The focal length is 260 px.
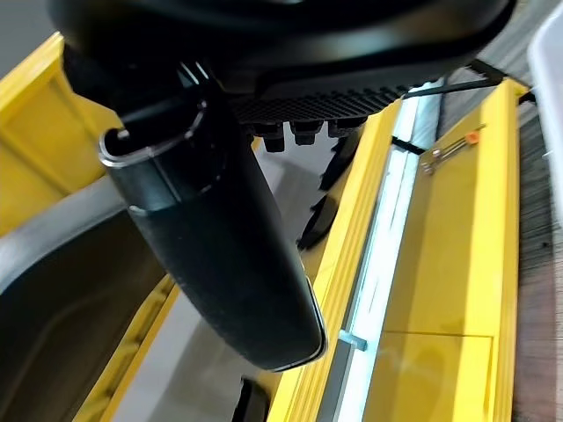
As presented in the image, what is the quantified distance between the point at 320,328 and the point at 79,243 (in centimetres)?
14.0

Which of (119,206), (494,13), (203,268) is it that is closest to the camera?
(494,13)

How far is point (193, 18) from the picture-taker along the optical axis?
0.137 feet

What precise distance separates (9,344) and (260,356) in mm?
161

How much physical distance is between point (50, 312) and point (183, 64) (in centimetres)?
18.7

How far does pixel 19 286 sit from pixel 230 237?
14.6cm

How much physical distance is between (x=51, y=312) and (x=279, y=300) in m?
0.166

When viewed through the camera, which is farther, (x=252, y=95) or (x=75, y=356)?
(x=75, y=356)

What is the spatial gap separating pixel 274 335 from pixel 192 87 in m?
0.071

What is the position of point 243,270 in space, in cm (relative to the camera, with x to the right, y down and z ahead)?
(-1.0, 1.3, 6.9)

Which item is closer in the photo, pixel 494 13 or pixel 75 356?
pixel 494 13

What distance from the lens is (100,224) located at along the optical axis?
148mm

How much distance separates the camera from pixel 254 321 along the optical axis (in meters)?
0.079

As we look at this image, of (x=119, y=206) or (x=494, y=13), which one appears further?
(x=119, y=206)

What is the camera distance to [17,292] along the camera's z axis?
5.36 inches

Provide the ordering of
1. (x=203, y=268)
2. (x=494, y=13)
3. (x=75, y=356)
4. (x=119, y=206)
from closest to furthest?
(x=494, y=13) → (x=203, y=268) → (x=119, y=206) → (x=75, y=356)

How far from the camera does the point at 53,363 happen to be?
186 mm

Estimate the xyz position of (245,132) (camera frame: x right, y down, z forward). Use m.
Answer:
(-0.014, -0.034, 0.104)

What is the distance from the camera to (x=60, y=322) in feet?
0.562

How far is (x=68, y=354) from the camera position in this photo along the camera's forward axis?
0.196 metres

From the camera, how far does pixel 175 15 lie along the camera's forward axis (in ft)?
0.135

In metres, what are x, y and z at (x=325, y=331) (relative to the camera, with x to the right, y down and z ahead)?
(0.016, 0.041, 0.099)

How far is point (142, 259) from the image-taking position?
19.9cm
